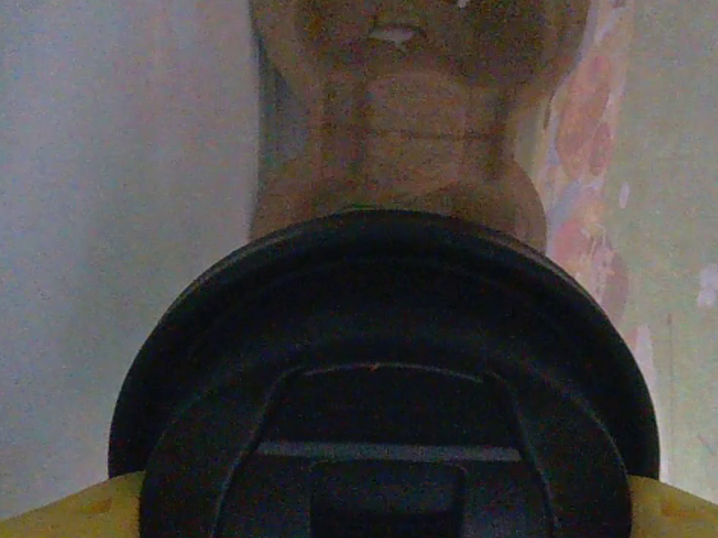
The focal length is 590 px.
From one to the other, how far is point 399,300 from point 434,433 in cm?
1.7

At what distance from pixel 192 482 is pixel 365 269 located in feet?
0.12

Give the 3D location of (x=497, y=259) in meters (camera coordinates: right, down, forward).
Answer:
(0.019, -0.001, 0.083)

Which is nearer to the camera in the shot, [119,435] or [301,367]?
[301,367]

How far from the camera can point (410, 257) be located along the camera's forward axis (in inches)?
3.31

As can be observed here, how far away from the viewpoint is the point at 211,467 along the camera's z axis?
73 mm

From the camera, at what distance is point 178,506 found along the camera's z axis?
75 mm

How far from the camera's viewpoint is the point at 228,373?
2.81 inches

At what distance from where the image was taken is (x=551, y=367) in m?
0.07

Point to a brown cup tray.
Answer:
(407, 87)

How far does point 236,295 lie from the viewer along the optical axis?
8.5cm

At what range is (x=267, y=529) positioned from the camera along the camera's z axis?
0.07 metres

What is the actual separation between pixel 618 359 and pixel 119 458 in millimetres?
77

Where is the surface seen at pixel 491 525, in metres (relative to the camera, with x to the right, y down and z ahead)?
(0.017, 0.033, 0.074)

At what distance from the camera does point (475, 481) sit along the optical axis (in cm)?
7.2
